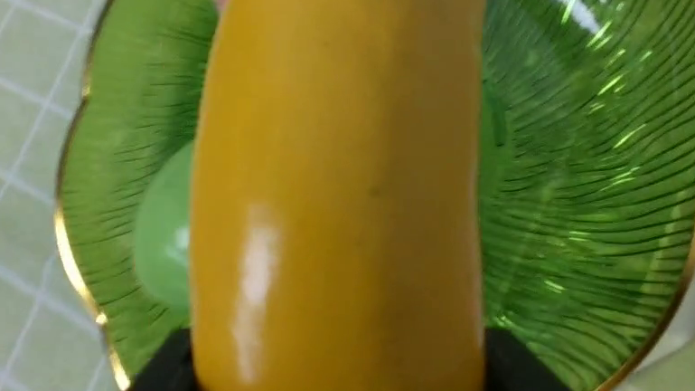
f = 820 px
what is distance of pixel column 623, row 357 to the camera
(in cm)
28.0 centimetres or so.
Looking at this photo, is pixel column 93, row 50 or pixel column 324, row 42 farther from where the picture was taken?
Pixel column 93, row 50, by depth.
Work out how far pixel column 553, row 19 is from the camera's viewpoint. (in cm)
It's roughly 33.8 centimetres from the lens.
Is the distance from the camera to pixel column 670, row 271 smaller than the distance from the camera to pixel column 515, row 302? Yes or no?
yes
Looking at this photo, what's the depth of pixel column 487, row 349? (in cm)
Depth: 11.5 centimetres.
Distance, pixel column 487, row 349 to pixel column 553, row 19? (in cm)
About 24.9 centimetres.
